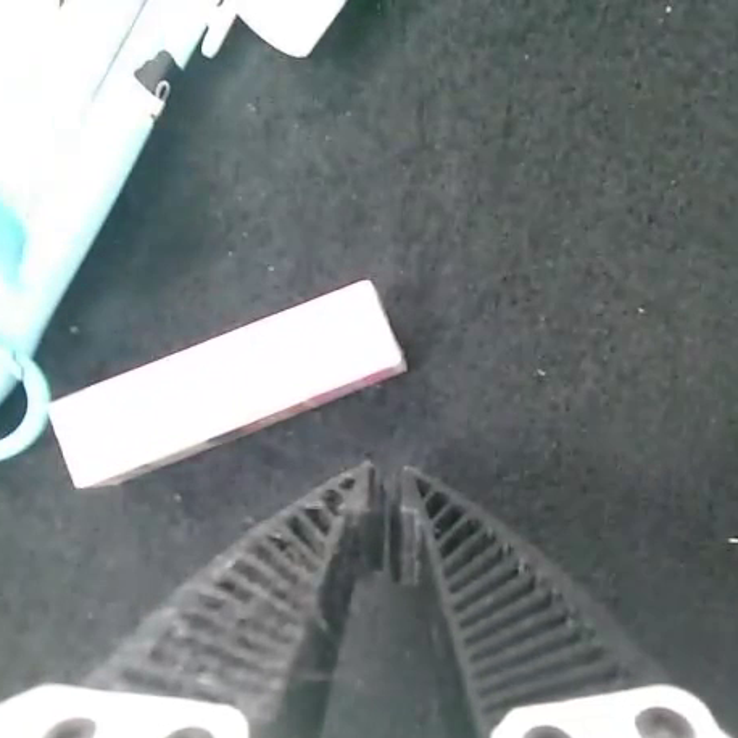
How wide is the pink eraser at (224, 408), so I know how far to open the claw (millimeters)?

Close to 22 millimeters.

